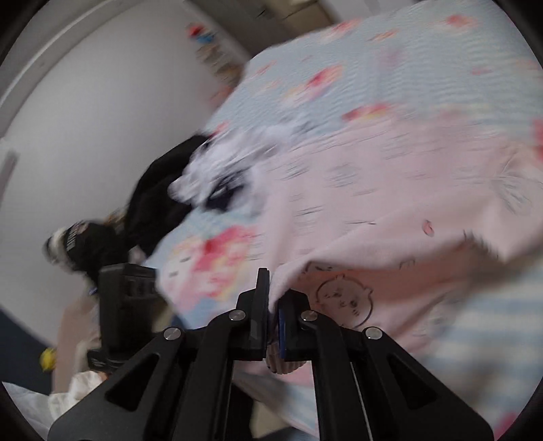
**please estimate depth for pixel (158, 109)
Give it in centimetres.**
174.3 centimetres.

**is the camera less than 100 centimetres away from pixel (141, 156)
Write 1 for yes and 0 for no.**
0

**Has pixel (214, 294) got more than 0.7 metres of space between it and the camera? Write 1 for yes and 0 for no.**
0

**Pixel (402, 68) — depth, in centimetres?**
30.6 centimetres.

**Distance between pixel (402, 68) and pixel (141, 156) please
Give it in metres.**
2.160 metres.

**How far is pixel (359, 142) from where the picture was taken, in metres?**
0.280 metres.

